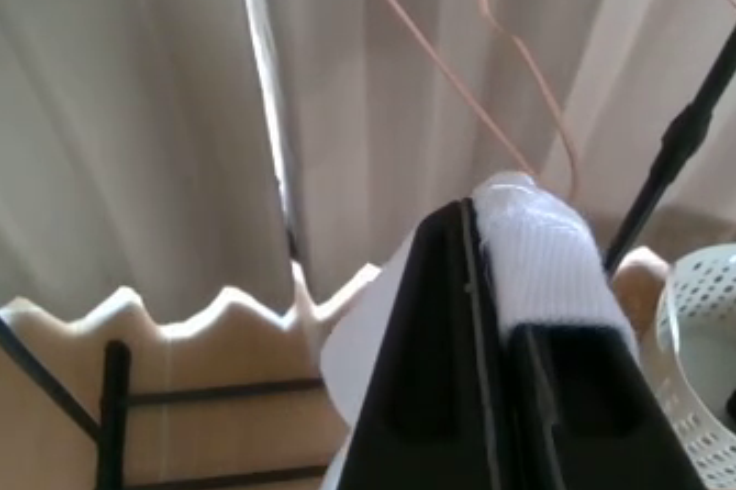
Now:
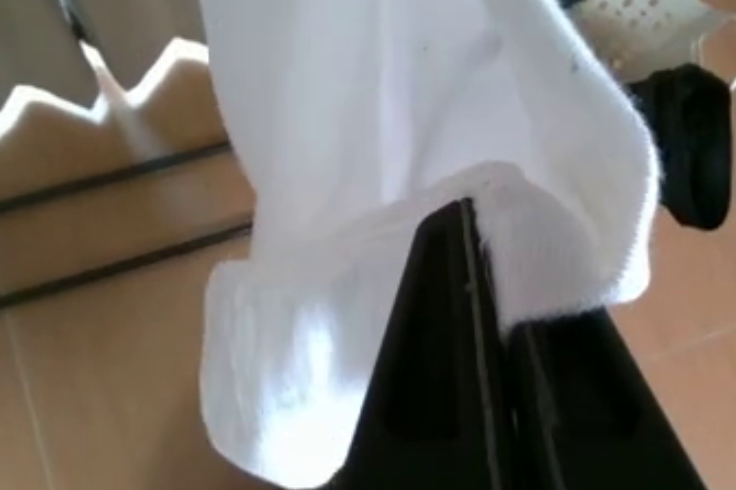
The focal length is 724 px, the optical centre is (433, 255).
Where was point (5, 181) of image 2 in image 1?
[194, 372]
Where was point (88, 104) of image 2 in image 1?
[281, 312]
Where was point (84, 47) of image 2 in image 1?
[292, 262]
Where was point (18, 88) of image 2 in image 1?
[226, 289]
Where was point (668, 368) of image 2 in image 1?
out of view
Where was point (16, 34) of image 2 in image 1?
[243, 248]
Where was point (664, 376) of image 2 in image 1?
out of view
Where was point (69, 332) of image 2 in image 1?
out of view
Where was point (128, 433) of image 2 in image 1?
out of view
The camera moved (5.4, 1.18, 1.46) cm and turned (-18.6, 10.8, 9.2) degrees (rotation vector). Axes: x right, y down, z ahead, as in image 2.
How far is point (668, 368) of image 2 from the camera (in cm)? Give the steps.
Match in image 1: out of view, so can't triangulate
Depth by eye ≈ 139.9 cm
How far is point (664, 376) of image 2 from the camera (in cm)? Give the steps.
Match in image 1: out of view, so can't triangulate
Depth by eye ≈ 139.1 cm
